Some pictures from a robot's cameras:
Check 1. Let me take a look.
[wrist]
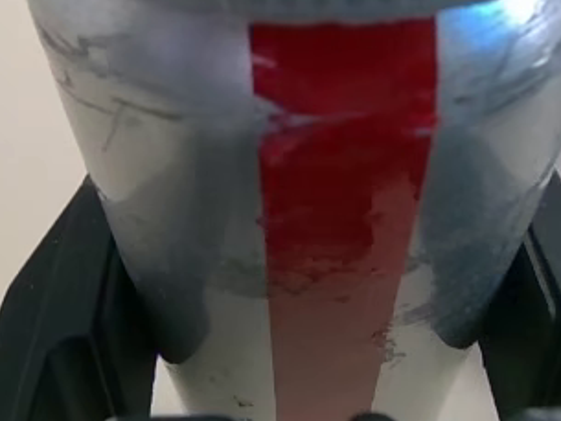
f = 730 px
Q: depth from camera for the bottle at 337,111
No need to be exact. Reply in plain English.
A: The distance from the camera to the bottle at 337,111 comes out to 0.06 m.
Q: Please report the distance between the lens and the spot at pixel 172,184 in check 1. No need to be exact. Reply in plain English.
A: The spot at pixel 172,184 in check 1 lies at roughly 0.07 m from the camera.
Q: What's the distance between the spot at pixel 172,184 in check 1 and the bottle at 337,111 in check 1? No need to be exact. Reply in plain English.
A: Taking depth into account, the spot at pixel 172,184 in check 1 and the bottle at 337,111 in check 1 are 0.02 m apart.
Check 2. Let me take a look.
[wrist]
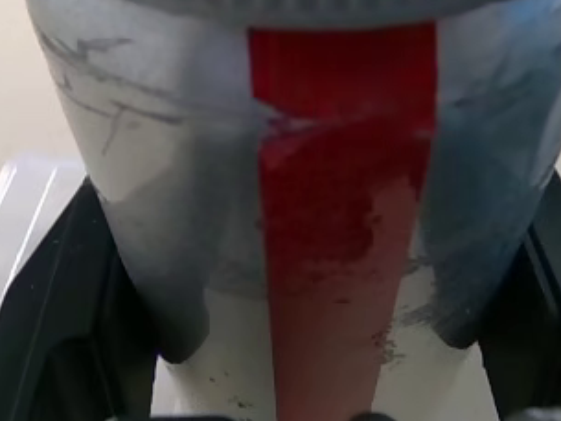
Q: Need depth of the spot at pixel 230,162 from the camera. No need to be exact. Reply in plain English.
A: The range from the camera to the spot at pixel 230,162 is 0.06 m.
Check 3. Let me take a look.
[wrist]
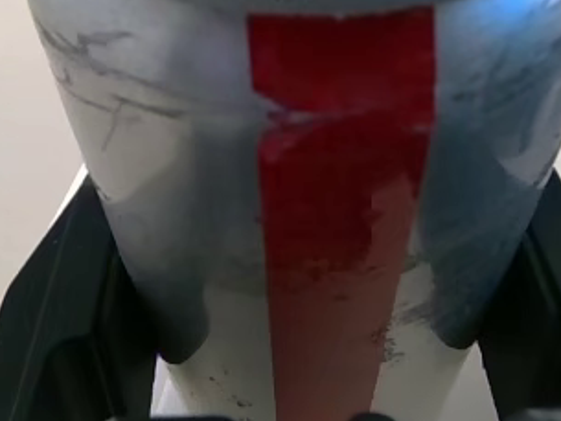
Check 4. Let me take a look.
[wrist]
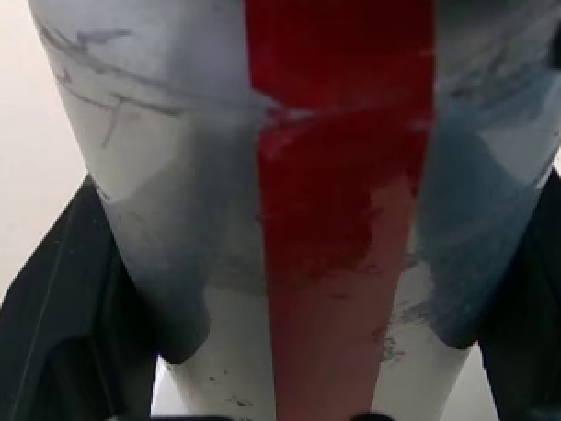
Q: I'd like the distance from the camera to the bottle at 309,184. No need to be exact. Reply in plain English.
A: The z-distance from the camera to the bottle at 309,184 is 0.06 m.
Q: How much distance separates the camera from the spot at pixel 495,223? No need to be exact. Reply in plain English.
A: The distance between the lens and the spot at pixel 495,223 is 0.07 m.
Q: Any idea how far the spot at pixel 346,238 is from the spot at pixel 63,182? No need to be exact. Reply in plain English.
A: distance from the spot at pixel 346,238 to the spot at pixel 63,182 is roughly 0.26 m
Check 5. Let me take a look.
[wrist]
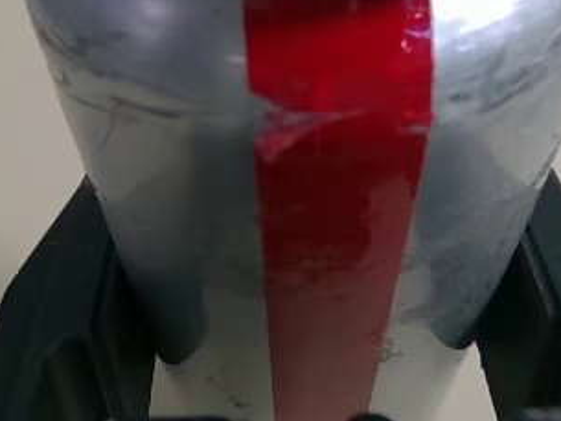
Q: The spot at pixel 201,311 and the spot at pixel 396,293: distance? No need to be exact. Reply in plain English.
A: The estimated distance from the spot at pixel 396,293 to the spot at pixel 201,311 is 0.02 m.
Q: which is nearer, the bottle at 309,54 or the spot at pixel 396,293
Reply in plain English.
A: Of the two, the bottle at 309,54 and the spot at pixel 396,293, the one nearest the camera is the bottle at 309,54.
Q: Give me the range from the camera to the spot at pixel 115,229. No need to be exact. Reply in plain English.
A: The depth of the spot at pixel 115,229 is 0.08 m.
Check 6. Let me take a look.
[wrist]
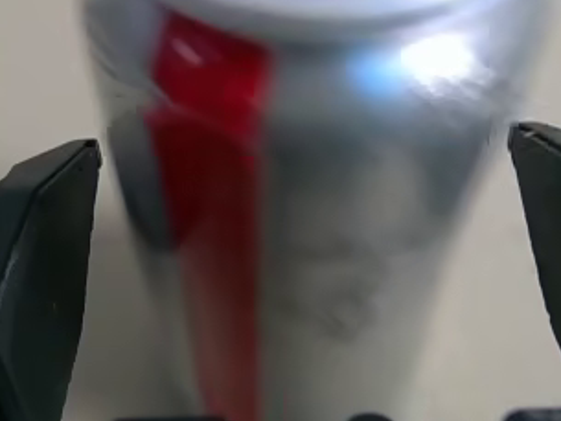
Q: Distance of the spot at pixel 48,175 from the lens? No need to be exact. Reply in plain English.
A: From where the picture was taken, the spot at pixel 48,175 is about 0.10 m away.
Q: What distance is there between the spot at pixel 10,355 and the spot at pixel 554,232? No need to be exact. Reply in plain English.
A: The real-world distance between the spot at pixel 10,355 and the spot at pixel 554,232 is approximately 0.08 m.
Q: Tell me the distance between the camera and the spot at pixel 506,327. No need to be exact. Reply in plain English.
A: The depth of the spot at pixel 506,327 is 0.18 m.
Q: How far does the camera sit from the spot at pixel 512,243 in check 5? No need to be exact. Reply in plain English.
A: The spot at pixel 512,243 in check 5 appears at a camera distance of 0.08 m.
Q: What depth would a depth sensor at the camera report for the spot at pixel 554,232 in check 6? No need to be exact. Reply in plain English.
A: Relative to the camera, the spot at pixel 554,232 in check 6 sits at a depth of 0.11 m.
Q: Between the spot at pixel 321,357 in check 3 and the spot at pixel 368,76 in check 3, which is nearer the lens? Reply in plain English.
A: Out of the spot at pixel 368,76 in check 3 and the spot at pixel 321,357 in check 3, closest to the camera is the spot at pixel 368,76 in check 3.
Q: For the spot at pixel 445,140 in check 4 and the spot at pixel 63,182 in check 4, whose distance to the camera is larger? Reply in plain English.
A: From the camera's viewpoint, the farther of the spot at pixel 445,140 in check 4 and the spot at pixel 63,182 in check 4 is the spot at pixel 63,182 in check 4.
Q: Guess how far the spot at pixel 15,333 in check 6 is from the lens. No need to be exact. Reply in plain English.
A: Seen from the camera, the spot at pixel 15,333 in check 6 lies at a depth of 0.09 m.
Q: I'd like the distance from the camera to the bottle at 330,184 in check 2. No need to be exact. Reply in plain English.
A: The bottle at 330,184 in check 2 has a depth from the camera of 0.06 m.
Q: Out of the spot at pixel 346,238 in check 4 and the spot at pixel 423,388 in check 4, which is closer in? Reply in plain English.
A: The spot at pixel 346,238 in check 4 and the spot at pixel 423,388 in check 4 differ in depth, and the closer of them is the spot at pixel 346,238 in check 4.
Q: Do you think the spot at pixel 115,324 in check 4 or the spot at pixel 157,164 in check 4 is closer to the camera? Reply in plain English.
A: Of the spot at pixel 115,324 in check 4 and the spot at pixel 157,164 in check 4, the shallower in depth is the spot at pixel 157,164 in check 4.
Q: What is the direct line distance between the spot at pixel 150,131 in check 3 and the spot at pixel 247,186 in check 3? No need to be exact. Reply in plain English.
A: A straight line from the spot at pixel 150,131 in check 3 to the spot at pixel 247,186 in check 3 would be 0.01 m long.
